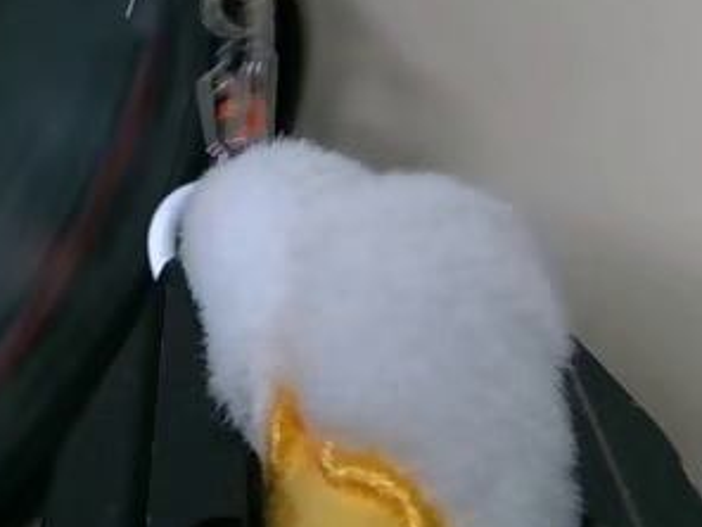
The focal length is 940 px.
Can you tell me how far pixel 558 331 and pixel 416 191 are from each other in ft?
0.051

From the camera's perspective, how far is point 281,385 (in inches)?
2.74

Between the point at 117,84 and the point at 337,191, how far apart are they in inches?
2.27

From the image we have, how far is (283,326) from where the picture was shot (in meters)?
0.072

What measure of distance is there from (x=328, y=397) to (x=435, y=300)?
11 mm

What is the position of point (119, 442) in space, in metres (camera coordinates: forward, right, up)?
(0.070, -0.017, -0.013)

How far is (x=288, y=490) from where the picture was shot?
6.7cm

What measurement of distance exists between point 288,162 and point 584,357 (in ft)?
0.096

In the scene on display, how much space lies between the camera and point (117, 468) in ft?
0.222

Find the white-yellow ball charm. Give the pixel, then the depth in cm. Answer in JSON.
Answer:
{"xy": [366, 295], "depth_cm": 7.2}

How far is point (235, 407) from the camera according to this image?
0.071m

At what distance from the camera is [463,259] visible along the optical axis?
7.4cm

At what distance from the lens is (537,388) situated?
73 mm

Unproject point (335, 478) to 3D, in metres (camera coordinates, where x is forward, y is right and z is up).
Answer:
(0.065, -0.001, -0.014)

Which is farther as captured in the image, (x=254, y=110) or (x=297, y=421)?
(x=254, y=110)

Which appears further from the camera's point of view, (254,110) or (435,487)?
(254,110)

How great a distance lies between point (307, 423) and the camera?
0.068 m
